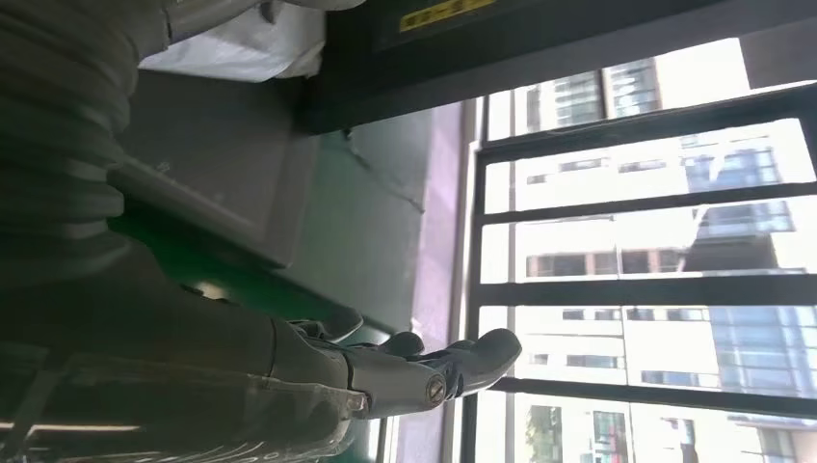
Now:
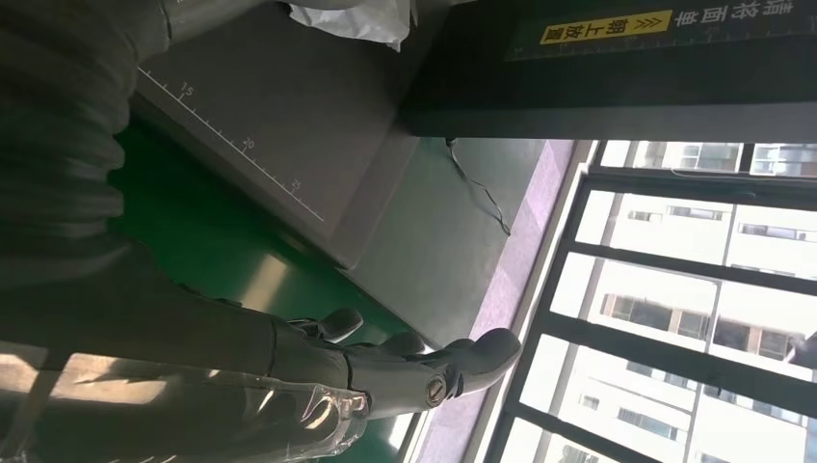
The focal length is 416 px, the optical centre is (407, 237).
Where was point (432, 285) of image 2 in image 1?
[366, 271]
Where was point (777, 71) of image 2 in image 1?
[573, 19]
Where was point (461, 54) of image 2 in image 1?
[337, 54]
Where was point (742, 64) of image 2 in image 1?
[550, 18]
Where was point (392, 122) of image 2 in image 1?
[292, 125]
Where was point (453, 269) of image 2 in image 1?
[381, 253]
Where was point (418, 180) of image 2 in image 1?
[328, 177]
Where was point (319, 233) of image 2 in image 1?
[251, 237]
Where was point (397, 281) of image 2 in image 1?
[333, 272]
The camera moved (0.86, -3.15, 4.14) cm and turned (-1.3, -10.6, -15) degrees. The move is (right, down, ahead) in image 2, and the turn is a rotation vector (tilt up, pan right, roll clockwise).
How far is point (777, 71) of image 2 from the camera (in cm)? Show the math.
Match in image 1: (573, 19)
Lens distortion: small
With the camera's turn undone = (573, 19) rotated by (1.3, 10.6, 15) degrees = (734, 49)
Parallax in x = 734 − 777 = -43 px
Pixels from centre = 734 − 407 = 327 px
Depth = (focal length × move right − pixels from centre × move ahead) ÷ parallax = (416 × 0.86 − 327 × 4.14) ÷ (-43) = (357.76 − 1353.78) ÷ (-43) = -996.02 ÷ (-43) = 23.2 cm
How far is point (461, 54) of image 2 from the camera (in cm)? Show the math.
Match in image 1: (337, 54)
Lens distortion: small
With the camera's turn undone = (337, 54) rotated by (1.3, 10.6, 15) degrees = (465, 41)
Parallax in y = 41 − 54 = -13 px
Pixels from centre = 41 − 237 = -196 px
Depth = (focal length × move down − pixels from centre × move ahead) ÷ parallax = (416 × (-3.15) − (-196) × 4.14) ÷ (-13) = (-1310.4 − (-811.44)) ÷ (-13) = -498.96 ÷ (-13) = 38.4 cm
